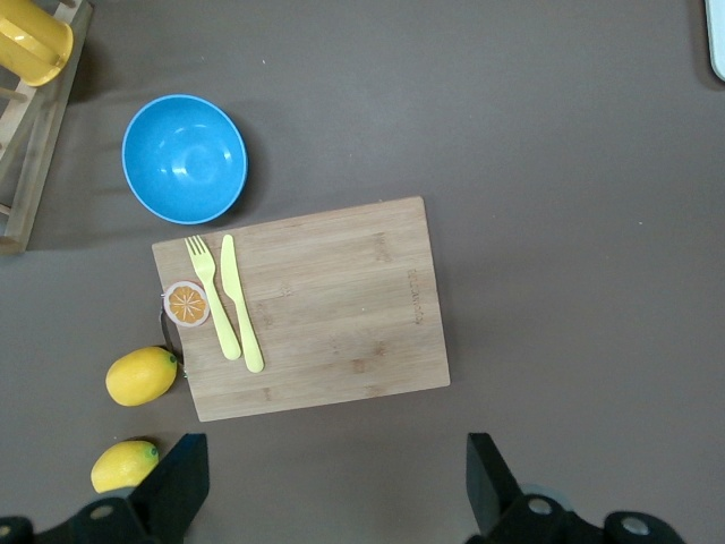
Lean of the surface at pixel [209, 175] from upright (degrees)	82 degrees
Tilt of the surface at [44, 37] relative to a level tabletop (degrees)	77 degrees
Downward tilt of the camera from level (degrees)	80 degrees
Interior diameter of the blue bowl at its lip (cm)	12.3 cm
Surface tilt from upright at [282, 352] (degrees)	89 degrees
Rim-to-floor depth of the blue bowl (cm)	3.9 cm
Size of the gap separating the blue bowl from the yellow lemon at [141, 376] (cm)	16.0 cm
